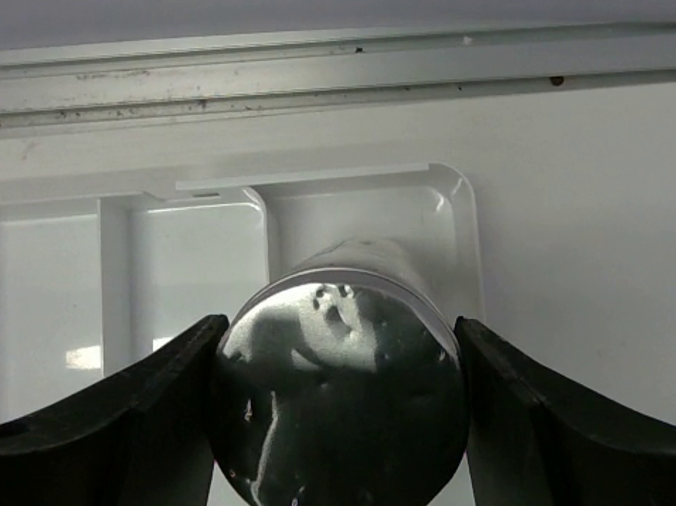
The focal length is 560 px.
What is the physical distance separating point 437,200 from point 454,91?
7.4 centimetres

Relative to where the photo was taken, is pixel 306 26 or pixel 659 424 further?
pixel 306 26

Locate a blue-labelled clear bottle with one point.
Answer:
(338, 423)

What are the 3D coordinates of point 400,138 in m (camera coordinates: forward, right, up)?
(0.298, 0.033, 0.061)

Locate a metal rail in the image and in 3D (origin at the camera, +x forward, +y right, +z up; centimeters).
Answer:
(345,54), at (32.1, 0.4, 11.4)

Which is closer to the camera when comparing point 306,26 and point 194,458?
point 194,458

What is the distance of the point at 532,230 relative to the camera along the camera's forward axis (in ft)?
0.95

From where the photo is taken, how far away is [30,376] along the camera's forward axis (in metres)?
0.29

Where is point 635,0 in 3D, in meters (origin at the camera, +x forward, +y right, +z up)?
(0.290, 0.157, 0.133)

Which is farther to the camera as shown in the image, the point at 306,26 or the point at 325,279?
the point at 306,26

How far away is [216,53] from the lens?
31.9 centimetres

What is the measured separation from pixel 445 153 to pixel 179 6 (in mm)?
154

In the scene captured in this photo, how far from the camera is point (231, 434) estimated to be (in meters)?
0.11

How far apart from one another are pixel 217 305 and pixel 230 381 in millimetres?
179

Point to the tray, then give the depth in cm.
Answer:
(316,177), 26.1 cm

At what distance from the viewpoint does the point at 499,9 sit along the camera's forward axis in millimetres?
293

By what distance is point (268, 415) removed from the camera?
11.0cm

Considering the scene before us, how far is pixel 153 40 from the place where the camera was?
1.022ft

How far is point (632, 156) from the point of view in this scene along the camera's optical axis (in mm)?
293

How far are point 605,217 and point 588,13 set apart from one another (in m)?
0.11
